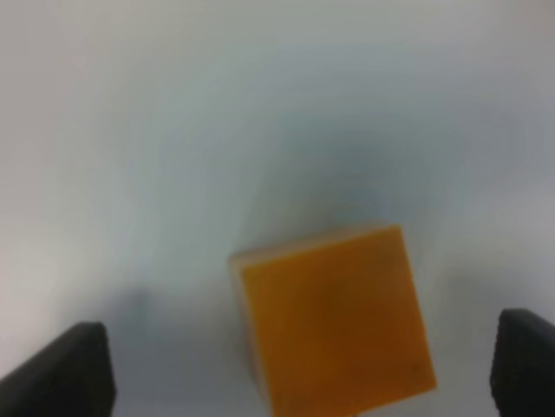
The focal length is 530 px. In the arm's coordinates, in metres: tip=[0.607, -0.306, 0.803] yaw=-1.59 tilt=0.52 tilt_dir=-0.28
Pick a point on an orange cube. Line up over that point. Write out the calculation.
Orange cube: at (334, 321)
Spot straight below the gripper: (288, 340)
Gap right in the picture ~ 0.011 m
Gap up in the picture ~ 0.004 m
Picture right, in the arm's axes = (cos(yaw), sin(yaw)) = (cos(-1.59), sin(-1.59)) = (-0.019, -1.000)
Picture up, in the arm's axes = (-sin(yaw), cos(yaw)) = (1.000, -0.019)
Move = gap right * picture right + gap up * picture up = 0.011 * (-0.019, -1.000) + 0.004 * (1.000, -0.019) = (0.004, -0.011) m
Target = tip + move = (0.607, -0.306) + (0.004, -0.011) = (0.611, -0.317) m
Length of the move = sqrt(0.004**2 + (-0.011)**2) = 0.012 m
Lined up before the move (within 0.02 m)? 0.012 < 0.02, so yes
